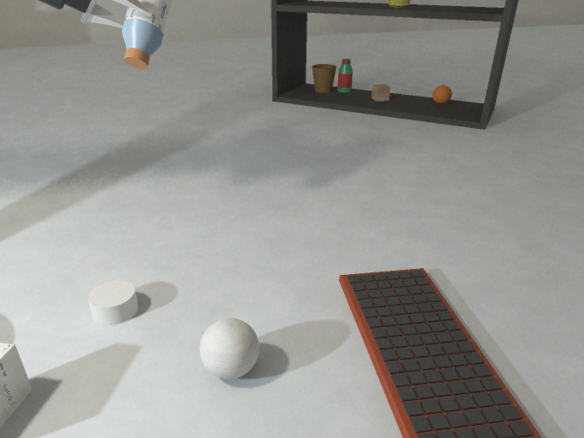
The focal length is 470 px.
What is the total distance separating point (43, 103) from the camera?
1.573m

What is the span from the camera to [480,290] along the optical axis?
0.675 metres

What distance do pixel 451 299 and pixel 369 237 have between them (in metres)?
0.193

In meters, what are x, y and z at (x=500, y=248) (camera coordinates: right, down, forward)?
(0.347, 0.050, 0.776)

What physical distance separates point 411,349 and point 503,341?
0.422 feet

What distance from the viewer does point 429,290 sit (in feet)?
2.119

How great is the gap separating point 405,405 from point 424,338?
10.8 cm

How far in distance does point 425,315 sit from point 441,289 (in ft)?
0.300

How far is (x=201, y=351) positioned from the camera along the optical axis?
507mm

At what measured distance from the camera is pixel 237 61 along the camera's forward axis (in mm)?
2286

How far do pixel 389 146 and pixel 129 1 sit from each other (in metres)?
0.790

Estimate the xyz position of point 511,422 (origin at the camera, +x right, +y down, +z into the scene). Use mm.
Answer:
(218, 201, 458)

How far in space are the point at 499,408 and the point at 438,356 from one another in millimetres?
84

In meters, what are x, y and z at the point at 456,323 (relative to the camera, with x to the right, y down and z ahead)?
(0.208, 0.132, 0.587)

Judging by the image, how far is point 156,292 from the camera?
666 mm

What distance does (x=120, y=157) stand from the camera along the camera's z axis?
3.730ft

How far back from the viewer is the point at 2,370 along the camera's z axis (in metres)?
0.463

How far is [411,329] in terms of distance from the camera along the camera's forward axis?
0.576m

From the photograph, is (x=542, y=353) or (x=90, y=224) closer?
(x=542, y=353)
